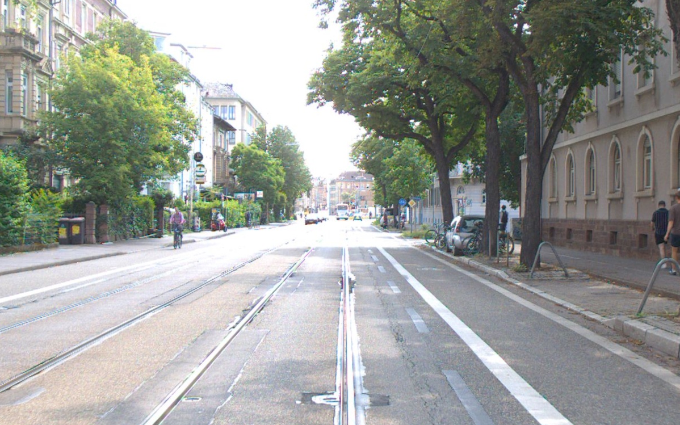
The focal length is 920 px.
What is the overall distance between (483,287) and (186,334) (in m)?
9.09

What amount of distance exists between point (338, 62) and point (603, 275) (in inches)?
902

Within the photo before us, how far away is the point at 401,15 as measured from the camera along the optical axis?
1145 inches

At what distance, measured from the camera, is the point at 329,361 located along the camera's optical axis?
31.4ft

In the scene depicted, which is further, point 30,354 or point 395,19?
point 395,19

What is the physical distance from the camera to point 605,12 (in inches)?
828

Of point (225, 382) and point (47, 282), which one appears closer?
point (225, 382)

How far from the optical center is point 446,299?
54.2 feet

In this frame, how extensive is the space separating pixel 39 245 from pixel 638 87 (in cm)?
2151

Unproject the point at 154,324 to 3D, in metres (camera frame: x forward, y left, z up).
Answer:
(12.48, 2.51, -1.44)

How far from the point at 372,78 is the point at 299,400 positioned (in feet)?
105

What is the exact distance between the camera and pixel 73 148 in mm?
45102

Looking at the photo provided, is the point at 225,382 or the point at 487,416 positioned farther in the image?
the point at 225,382

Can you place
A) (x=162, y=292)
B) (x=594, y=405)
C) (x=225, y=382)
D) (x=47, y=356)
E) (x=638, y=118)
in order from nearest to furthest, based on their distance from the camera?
(x=594, y=405) → (x=225, y=382) → (x=47, y=356) → (x=162, y=292) → (x=638, y=118)

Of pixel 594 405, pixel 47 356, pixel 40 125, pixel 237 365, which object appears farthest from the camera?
pixel 40 125

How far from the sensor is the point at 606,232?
31.3 m

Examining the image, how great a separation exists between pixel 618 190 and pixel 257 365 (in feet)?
77.6

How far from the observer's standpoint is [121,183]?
143 ft

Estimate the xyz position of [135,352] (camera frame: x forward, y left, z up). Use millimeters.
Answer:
(10170, 2252, -1465)

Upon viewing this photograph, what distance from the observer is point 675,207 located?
2065 cm

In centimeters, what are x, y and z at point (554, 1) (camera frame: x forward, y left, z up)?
(2155, -510, 475)

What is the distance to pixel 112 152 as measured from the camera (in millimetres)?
43843

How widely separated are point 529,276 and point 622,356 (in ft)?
38.3
